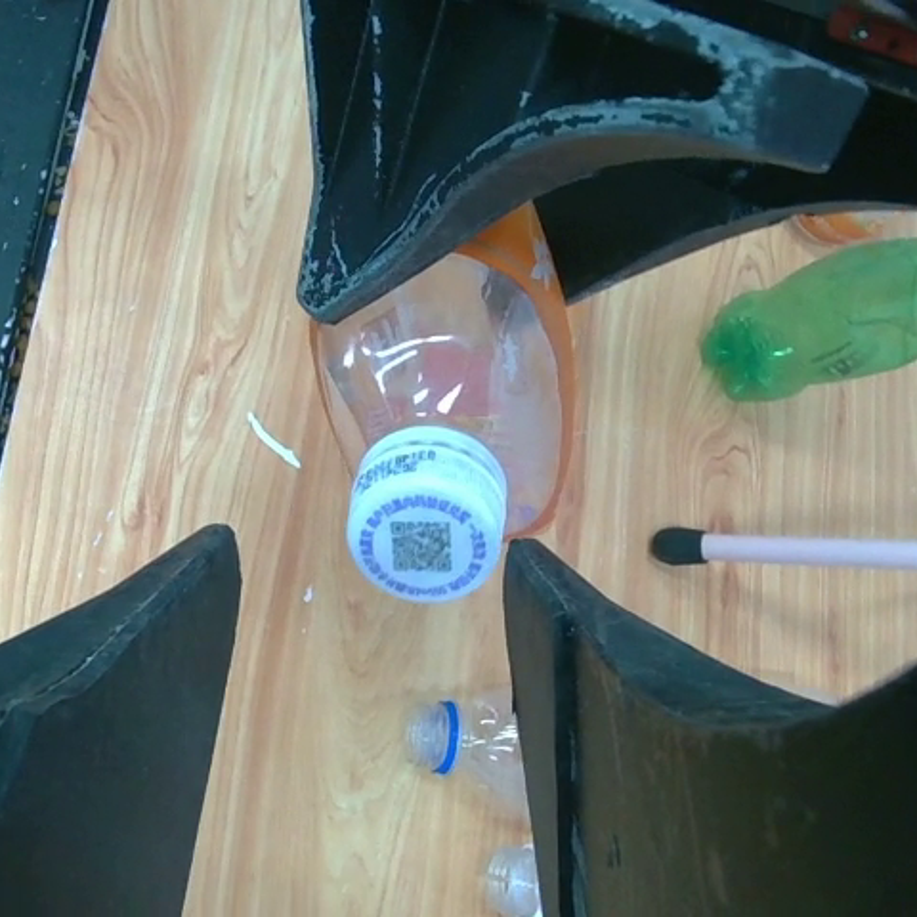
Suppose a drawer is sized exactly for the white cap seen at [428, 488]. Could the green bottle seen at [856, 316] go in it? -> no
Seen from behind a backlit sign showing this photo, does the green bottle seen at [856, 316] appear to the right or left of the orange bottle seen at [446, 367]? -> left
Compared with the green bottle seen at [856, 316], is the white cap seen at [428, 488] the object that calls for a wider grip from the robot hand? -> no
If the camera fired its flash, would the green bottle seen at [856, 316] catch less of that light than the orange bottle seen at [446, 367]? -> yes
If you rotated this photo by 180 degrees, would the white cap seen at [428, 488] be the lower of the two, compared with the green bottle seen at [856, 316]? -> no
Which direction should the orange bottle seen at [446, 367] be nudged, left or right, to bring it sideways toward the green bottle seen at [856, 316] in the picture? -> right
